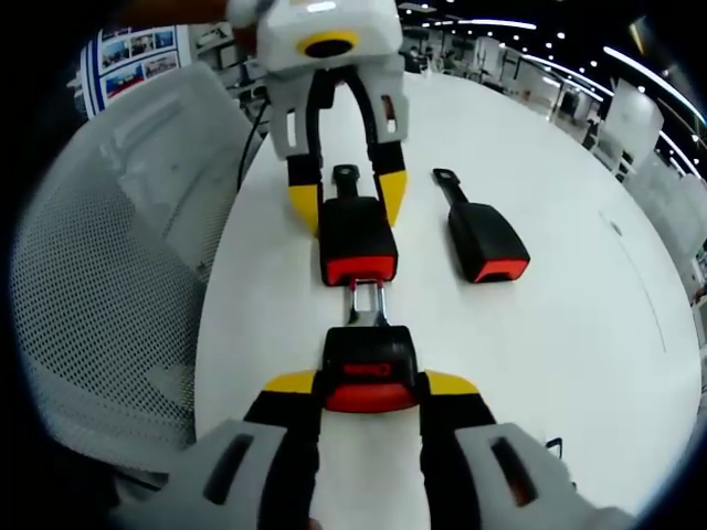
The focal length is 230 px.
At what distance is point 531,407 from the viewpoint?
4.19 inches

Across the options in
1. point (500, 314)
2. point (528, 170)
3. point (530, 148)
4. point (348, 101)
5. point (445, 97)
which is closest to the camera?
point (500, 314)

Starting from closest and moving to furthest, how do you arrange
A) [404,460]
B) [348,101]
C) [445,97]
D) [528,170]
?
[404,460]
[528,170]
[348,101]
[445,97]

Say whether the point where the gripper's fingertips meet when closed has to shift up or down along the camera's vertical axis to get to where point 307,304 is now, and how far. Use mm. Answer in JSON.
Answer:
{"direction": "up", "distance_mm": 39}

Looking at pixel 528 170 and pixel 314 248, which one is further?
pixel 528 170

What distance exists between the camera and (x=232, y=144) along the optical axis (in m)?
0.260

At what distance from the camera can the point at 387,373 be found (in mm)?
105

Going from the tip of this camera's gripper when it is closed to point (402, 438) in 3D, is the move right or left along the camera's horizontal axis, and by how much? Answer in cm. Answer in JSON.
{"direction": "right", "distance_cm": 2.0}

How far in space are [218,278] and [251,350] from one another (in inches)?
2.78

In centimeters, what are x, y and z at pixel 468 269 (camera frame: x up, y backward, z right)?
(0.0, -16.1, 8.0)

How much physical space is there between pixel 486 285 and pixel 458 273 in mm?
25

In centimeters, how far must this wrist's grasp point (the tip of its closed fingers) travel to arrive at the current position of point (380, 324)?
3.3

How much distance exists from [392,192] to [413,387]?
13.0 centimetres

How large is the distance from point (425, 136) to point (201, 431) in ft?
1.456

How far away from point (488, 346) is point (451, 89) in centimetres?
98.0

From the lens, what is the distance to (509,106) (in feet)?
2.219

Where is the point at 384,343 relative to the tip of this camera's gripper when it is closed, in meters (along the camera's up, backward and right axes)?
(0.023, 0.009, 0.009)

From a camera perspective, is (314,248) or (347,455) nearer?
(347,455)

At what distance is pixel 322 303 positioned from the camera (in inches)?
6.12

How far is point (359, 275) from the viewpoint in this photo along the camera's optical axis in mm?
154

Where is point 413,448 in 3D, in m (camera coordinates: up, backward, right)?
(-0.101, -0.101, 0.030)

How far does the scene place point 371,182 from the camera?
0.773 ft

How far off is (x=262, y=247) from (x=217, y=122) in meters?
0.227

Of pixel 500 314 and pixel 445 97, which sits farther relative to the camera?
pixel 445 97

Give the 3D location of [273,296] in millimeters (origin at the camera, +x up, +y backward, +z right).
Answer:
(-19, -157, -62)

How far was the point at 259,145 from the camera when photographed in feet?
1.027

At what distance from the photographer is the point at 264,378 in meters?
0.124
